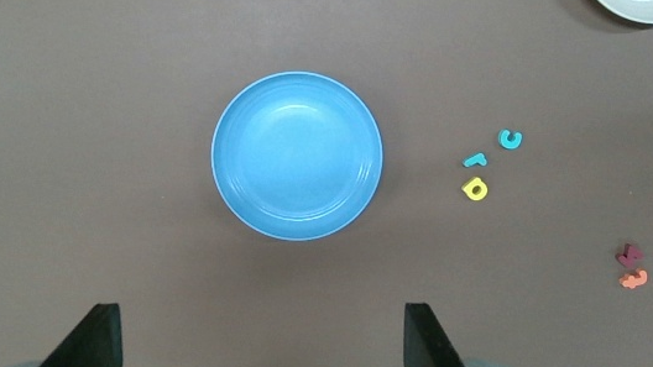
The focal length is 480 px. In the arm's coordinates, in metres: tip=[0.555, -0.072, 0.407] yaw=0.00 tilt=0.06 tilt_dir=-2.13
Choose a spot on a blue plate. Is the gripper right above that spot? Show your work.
Blue plate: pixel (298, 153)
Spot straight below the gripper: (296, 137)
Offset right in the image ≈ 0.002 m
Offset up in the image ≈ -0.019 m
Image right, in the arm's axes = (cos(yaw), sin(yaw)) = (cos(0.00), sin(0.00)) = (1.000, 0.000)
Image up, in the arm's axes = (-sin(yaw), cos(yaw)) = (0.000, 1.000)
Move = offset right * image right + offset up * image up = 0.002 * (1.000, 0.000) + (-0.019) * (0.000, 1.000) = (0.002, -0.019) m
New position = tip + move = (0.555, -0.072) + (0.002, -0.019) = (0.557, -0.091) m
Distance to move = sqrt(0.002^2 + (-0.019)^2) = 0.019 m
Lined up (within 0.02 m)? 0.019 < 0.02, so yes
